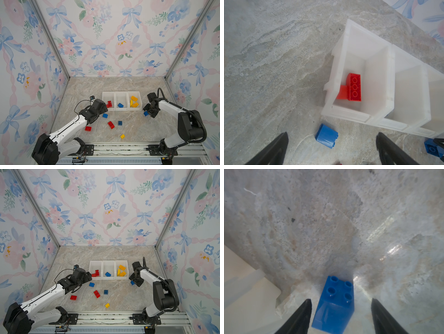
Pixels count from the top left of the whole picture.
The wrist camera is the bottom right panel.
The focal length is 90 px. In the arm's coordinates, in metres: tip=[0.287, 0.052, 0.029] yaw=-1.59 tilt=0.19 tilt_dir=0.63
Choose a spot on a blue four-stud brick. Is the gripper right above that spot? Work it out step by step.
Blue four-stud brick: at (334, 306)
Where the gripper would land: (344, 304)
Gap right in the image ≈ -0.007 m
Gap up in the image ≈ 0.010 m, ignoring height (the point only appears below the landing spot because of the viewpoint)
Image right, in the arm's axes = (cos(yaw), sin(yaw)) = (cos(-1.59), sin(-1.59)) = (-0.019, -1.000)
Image up, in the arm's axes = (-sin(yaw), cos(yaw)) = (1.000, -0.019)
Move = gap right * image right + gap up * image up = -0.007 * (-0.019, -1.000) + 0.010 * (1.000, -0.019) = (0.010, 0.007) m
Goal = tip + move = (0.287, 0.052) + (0.010, 0.007) = (0.297, 0.059) m
Distance to move = sqrt(0.010^2 + 0.007^2) = 0.012 m
Lined up (within 0.02 m)? 0.012 < 0.02, so yes
